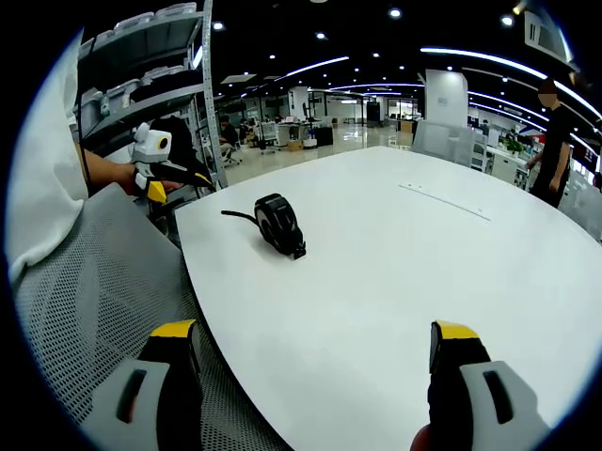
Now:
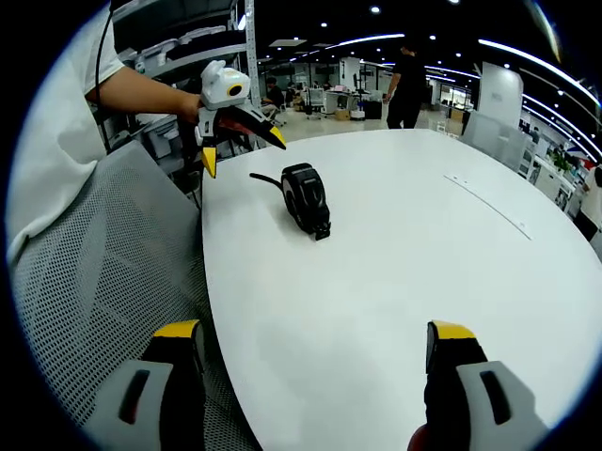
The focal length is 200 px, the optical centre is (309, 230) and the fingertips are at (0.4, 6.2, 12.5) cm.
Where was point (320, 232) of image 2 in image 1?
[297, 251]
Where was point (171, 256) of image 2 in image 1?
[162, 292]
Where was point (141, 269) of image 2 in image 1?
[136, 305]
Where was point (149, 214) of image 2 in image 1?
[134, 254]
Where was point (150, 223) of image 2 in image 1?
[137, 262]
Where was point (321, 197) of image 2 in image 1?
[293, 221]
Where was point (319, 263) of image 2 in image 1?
[301, 278]
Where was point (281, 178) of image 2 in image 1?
[255, 210]
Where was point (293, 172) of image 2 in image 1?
[265, 202]
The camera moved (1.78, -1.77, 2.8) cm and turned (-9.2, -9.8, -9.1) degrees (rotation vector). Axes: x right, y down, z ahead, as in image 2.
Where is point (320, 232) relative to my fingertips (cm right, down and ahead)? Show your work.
In image 1: (297, 251)
Lens distortion: too large to triangulate
Depth by eye: about 27.5 cm
Right of the camera = (x - centre x) * depth / focal length = (320 - 309) * 27.5 / 200 = 1.5 cm
Down from the camera = (y - centre y) * depth / focal length = (232 - 230) * 27.5 / 200 = 0.3 cm
From the fingertips = (right, down, depth) - fingertips = (1.5, 0.3, 27.5) - (0.4, 6.2, 12.5) = (1.1, -5.9, 15.0) cm
Would the fingertips close on that exact spot? no
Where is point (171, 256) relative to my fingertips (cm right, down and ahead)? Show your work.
In image 1: (162, 292)
Lens distortion: too large to triangulate
Depth by eye: about 22.9 cm
Right of the camera: about -19.2 cm
Down from the camera: about 3.5 cm
From the fingertips = (right, down, depth) - fingertips = (-19.2, 3.5, 22.9) - (0.4, 6.2, 12.5) = (-19.6, -2.7, 10.4) cm
Would the fingertips close on that exact spot? no
